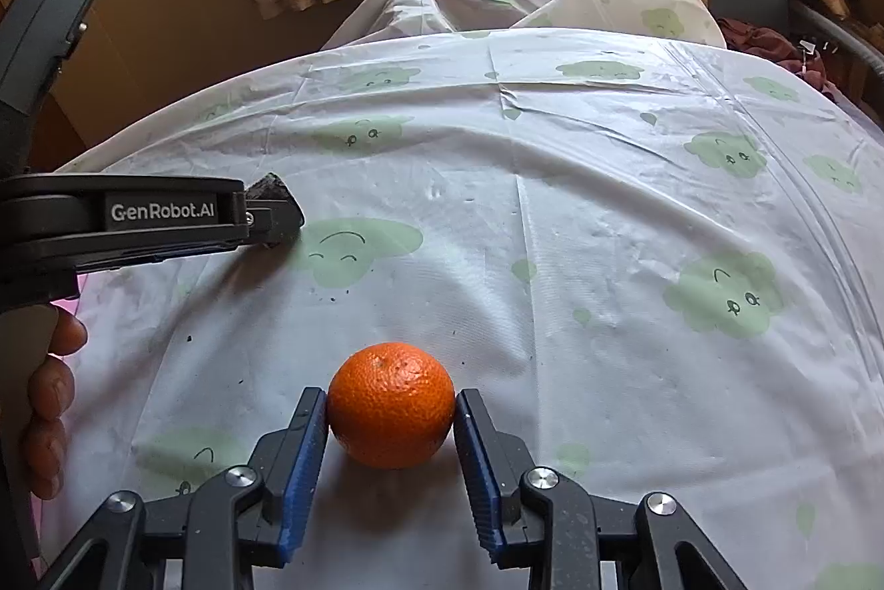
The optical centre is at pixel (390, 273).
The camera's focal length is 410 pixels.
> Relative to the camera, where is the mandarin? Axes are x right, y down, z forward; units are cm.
(0.0, 3.0, 10.7)
